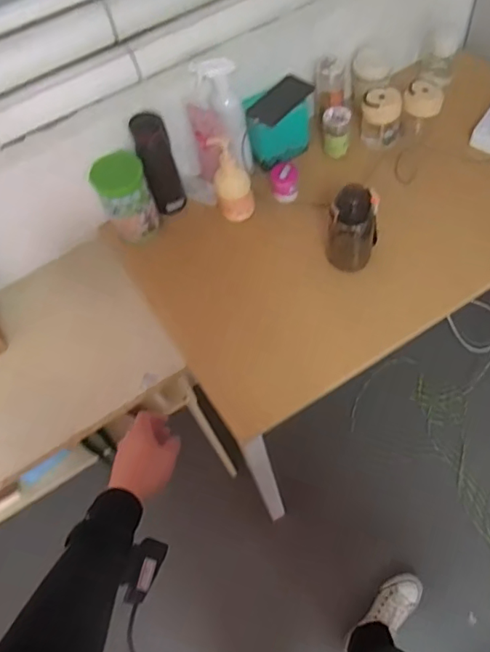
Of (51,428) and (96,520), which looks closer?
(96,520)

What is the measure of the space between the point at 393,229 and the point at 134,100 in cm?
57.1

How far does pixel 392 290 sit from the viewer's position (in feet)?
3.596

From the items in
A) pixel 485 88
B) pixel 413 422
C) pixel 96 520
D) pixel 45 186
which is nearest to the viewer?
pixel 96 520

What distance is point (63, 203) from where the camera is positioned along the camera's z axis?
115.0cm

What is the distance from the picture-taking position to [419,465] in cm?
151.5

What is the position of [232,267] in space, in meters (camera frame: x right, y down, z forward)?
(-0.022, -0.110, 1.065)

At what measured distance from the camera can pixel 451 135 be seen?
118.6cm

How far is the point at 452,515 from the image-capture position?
4.650ft

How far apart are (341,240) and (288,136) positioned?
12.85 inches

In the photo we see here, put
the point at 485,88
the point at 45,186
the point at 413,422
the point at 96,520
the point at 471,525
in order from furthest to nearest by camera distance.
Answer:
the point at 413,422 → the point at 471,525 → the point at 485,88 → the point at 45,186 → the point at 96,520

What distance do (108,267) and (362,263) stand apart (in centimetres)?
49.3

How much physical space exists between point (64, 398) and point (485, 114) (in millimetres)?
1056

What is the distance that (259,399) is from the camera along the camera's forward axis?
1.023 meters

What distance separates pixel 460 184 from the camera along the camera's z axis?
3.748 feet

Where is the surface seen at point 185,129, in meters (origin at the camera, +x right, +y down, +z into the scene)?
(-0.120, -0.402, 1.176)

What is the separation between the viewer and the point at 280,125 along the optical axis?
1.168 meters

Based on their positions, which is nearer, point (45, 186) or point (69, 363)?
point (69, 363)

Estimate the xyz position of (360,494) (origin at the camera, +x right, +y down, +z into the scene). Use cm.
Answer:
(35.1, 51.0, 153.5)

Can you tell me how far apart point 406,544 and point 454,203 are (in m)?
0.939

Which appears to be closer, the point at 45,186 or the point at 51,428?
the point at 51,428

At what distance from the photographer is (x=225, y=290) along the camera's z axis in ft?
3.420

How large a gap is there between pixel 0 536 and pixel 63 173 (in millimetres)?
1246
